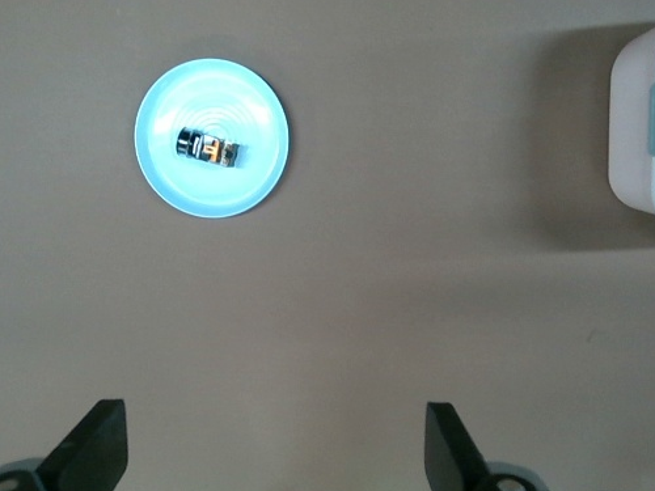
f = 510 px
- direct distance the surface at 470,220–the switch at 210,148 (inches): 12.6
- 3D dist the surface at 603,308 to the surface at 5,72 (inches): 30.9
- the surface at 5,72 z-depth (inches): 23.6
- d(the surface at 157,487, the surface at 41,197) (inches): 16.6
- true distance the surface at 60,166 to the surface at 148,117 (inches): 5.3
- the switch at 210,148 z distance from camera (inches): 22.5
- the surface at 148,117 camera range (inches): 23.3
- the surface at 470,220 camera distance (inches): 24.3
